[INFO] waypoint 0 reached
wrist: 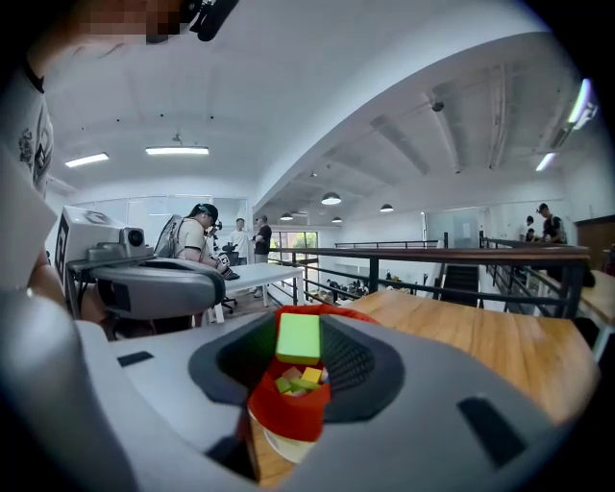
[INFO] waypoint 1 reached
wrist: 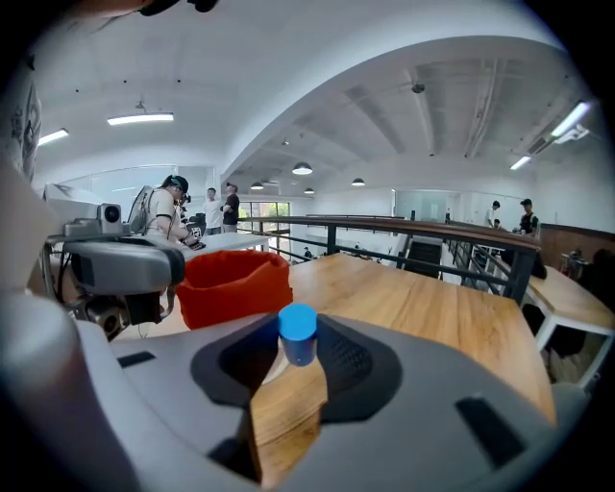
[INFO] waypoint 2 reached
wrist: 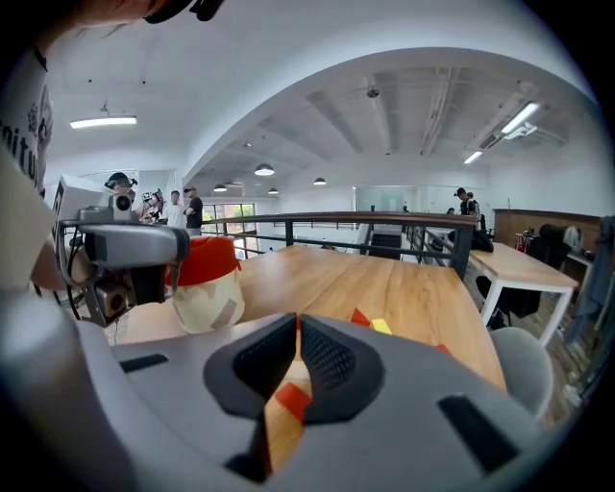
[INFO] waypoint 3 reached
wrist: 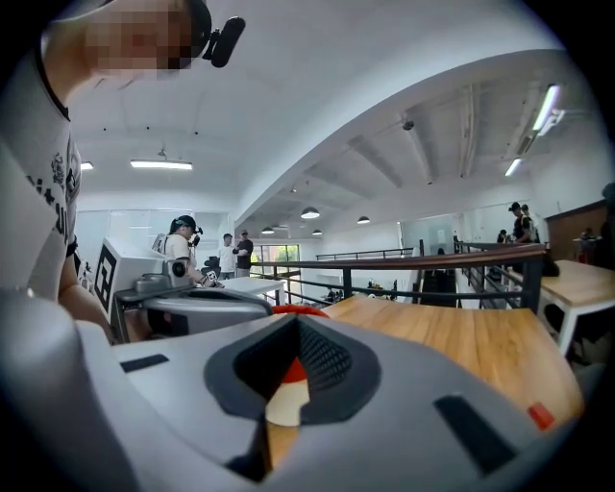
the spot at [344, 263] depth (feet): 3.9
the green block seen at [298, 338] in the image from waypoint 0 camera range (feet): 0.3
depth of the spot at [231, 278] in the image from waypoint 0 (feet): 4.2
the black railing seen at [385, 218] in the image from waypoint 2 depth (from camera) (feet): 2.6
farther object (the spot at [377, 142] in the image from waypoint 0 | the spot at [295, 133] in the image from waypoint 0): spot at [377, 142] in the image from waypoint 0
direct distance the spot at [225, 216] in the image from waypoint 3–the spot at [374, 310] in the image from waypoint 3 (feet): 13.0
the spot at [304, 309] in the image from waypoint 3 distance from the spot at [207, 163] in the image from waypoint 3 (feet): 12.4
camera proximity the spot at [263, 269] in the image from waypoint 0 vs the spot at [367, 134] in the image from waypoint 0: spot at [263, 269] in the image from waypoint 0
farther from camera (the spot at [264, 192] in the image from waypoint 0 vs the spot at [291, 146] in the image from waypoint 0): spot at [264, 192] in the image from waypoint 0
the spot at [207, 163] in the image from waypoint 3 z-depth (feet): 9.0
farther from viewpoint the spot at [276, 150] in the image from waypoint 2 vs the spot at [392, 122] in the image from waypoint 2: spot at [276, 150] in the image from waypoint 2
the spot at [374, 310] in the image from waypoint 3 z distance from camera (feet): 2.2
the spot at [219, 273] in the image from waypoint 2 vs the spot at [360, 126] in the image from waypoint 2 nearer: spot at [219, 273] in the image from waypoint 2
